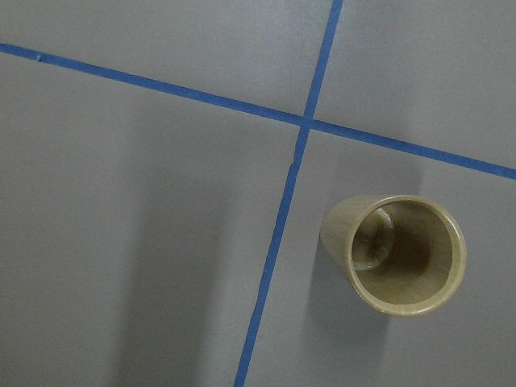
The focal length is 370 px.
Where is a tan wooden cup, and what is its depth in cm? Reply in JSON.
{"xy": [398, 246], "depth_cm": 37.0}
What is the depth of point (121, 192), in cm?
38.5
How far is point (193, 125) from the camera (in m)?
0.384
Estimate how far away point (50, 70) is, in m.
0.387
